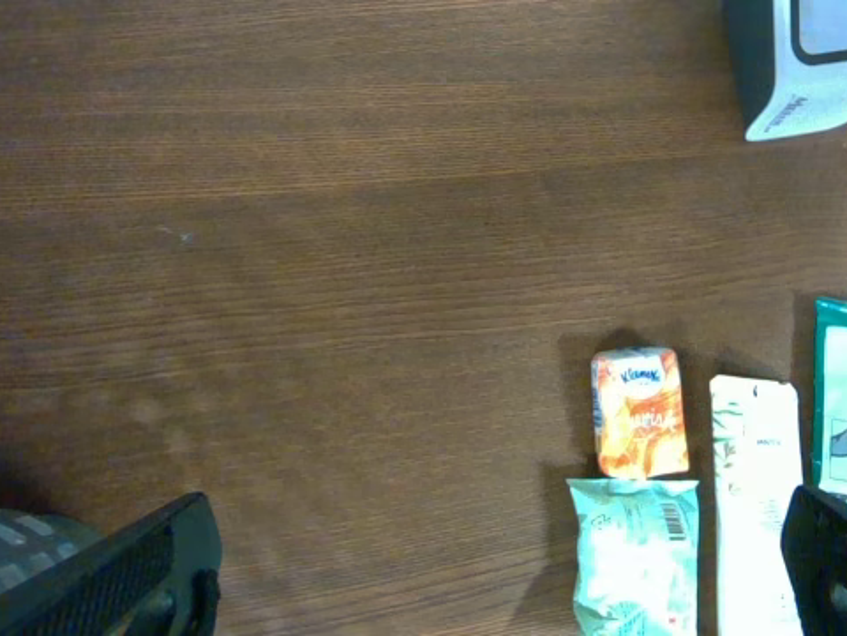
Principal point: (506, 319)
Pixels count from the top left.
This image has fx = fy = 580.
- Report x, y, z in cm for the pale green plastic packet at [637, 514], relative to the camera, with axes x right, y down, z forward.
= 8.0, 11.8, 34.4
